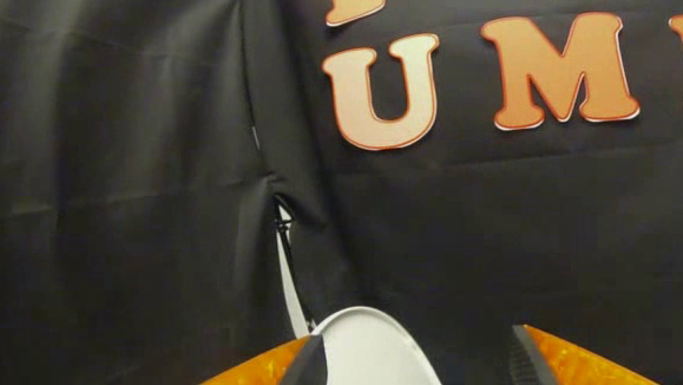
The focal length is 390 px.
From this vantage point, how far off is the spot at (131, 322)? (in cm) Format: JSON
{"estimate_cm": 72.2}
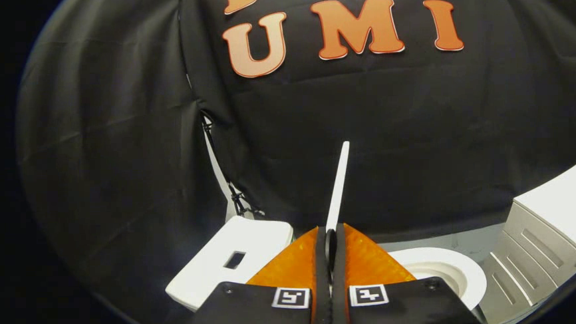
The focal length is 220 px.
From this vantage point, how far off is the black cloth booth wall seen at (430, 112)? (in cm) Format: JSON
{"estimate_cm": 81.9}
